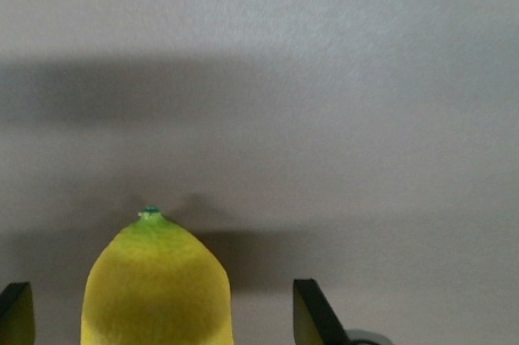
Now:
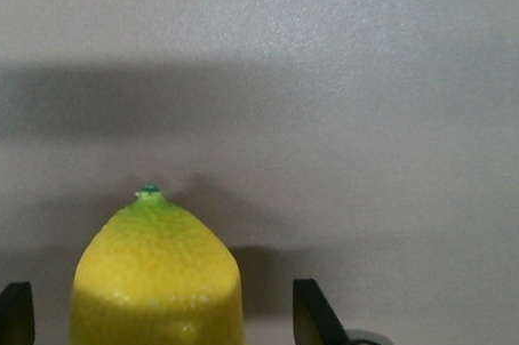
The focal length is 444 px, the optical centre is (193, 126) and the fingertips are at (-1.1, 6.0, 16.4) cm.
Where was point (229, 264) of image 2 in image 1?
[220, 275]
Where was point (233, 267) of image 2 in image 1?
[224, 278]
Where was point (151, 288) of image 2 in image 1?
[152, 296]
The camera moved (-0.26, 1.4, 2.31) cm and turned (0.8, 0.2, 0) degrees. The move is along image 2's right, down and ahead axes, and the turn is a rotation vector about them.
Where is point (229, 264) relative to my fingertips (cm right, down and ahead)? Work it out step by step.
Match in image 1: (220, 275)
Lens distortion: small
Corrected for the turn = (220, 275) rotated by (-0.8, -0.2, 0) degrees = (219, 282)
Disparity in y = 282 - 264 = 18 px
Pixels from centre = 282 - 126 = 156 px
Depth = (focal length · move down - pixels from centre · move ahead) / disparity = (444 · 1.4 - 156 · 2.31) / 18 = (621.6 - 360.36) / 18 = 261.24 / 18 = 14.5 cm
Right of the camera = (x - centre x) · depth / focal length = (229 - 193) · 14.5 / 444 = 1.2 cm
Down from the camera = (y - centre y) · depth / focal length = (264 - 126) · 14.5 / 444 = 4.5 cm
Offset = (right, down, depth) - fingertips = (1.2, 4.5, 14.5) - (-1.1, 6.0, 16.4) = (2.3, -1.5, -1.9) cm
Between the fingers? maybe
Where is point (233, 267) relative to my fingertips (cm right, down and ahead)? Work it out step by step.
Match in image 1: (224, 278)
Lens distortion: small
Corrected for the turn = (224, 278) rotated by (-0.8, -0.2, 0) degrees = (223, 285)
Disparity in y = 285 - 267 = 18 px
Pixels from centre = 285 - 126 = 159 px
Depth = (focal length · move down - pixels from centre · move ahead) / disparity = (444 · 1.4 - 159 · 2.31) / 18 = (621.6 - 367.29) / 18 = 254.31 / 18 = 14.1 cm
Right of the camera = (x - centre x) · depth / focal length = (233 - 193) · 14.1 / 444 = 1.3 cm
Down from the camera = (y - centre y) · depth / focal length = (267 - 126) · 14.1 / 444 = 4.5 cm
Offset = (right, down, depth) - fingertips = (1.3, 4.5, 14.1) - (-1.1, 6.0, 16.4) = (2.4, -1.5, -2.3) cm
Between the fingers? maybe
